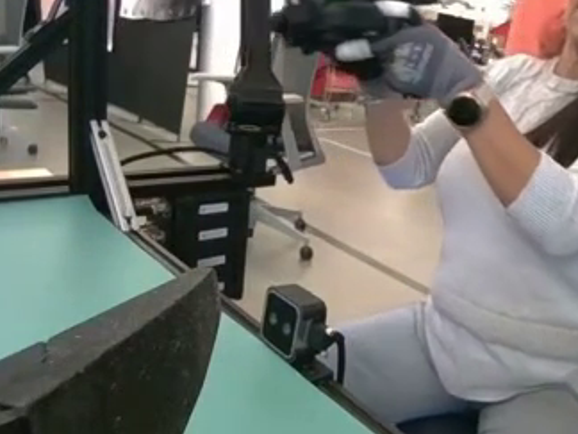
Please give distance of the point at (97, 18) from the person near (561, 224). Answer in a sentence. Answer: The Euclidean distance from the point at (97, 18) to the person near (561, 224) measures 59.0 centimetres.
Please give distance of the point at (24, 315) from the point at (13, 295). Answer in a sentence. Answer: The Euclidean distance from the point at (24, 315) to the point at (13, 295) measures 4.0 centimetres.
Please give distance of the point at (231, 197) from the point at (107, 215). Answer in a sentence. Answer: The Euclidean distance from the point at (231, 197) to the point at (107, 215) measures 20.4 centimetres.
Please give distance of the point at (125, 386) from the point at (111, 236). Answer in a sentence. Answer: The Euclidean distance from the point at (125, 386) to the point at (111, 236) measures 60.6 centimetres.
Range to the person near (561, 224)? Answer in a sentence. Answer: Looking through the camera, the person near (561, 224) is about 54.9 centimetres away.
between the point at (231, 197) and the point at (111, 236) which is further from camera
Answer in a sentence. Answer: As for the point at (231, 197) and the point at (111, 236), the farther away is the point at (231, 197).
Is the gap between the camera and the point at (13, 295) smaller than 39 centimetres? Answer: No.
